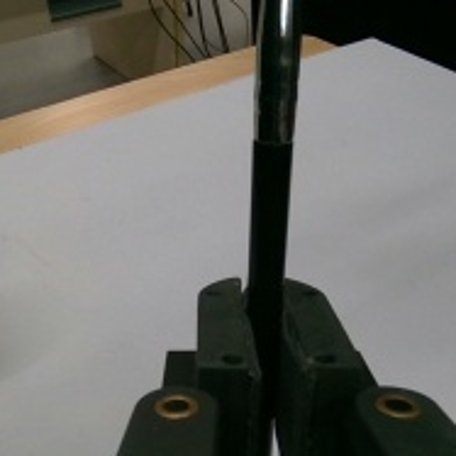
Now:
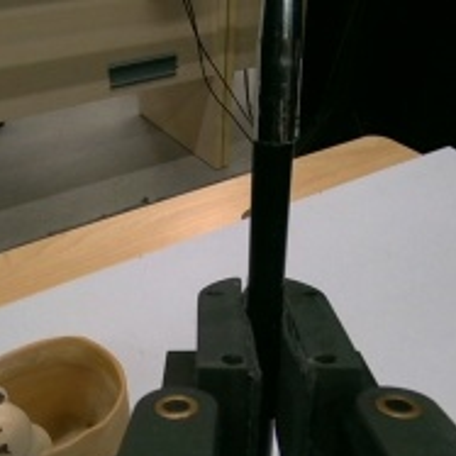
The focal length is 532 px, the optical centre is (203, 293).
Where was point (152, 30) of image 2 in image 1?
out of view
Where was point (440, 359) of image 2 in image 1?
[325, 231]
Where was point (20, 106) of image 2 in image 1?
out of view
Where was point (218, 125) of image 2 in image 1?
[171, 61]
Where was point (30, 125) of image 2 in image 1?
out of view
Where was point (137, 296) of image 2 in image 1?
[10, 185]
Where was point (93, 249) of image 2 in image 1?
out of view
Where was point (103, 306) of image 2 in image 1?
out of view
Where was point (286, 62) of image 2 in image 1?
on the gripper
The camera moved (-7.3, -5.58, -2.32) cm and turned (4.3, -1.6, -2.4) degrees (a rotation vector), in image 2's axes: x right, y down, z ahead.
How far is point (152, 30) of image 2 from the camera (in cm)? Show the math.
Match in image 1: out of view, so can't triangulate
Estimated depth ≈ 144.2 cm
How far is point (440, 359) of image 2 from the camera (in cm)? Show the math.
Match in image 1: (325, 231)
Lens distortion: small
Corrected for the turn = (325, 231) rotated by (-4.3, 1.6, 2.4) degrees = (342, 276)
Disparity in x = 342 - 440 = -98 px
Pixels from centre = 342 - 203 = 139 px
Depth = (focal length · move right - pixels from centre · move ahead) / disparity = (532 · (-7.3) - 139 · (-2.32)) / (-98) = (-3883.6 - (-322.48)) / (-98) = -3561.12 / (-98) = 36.3 cm
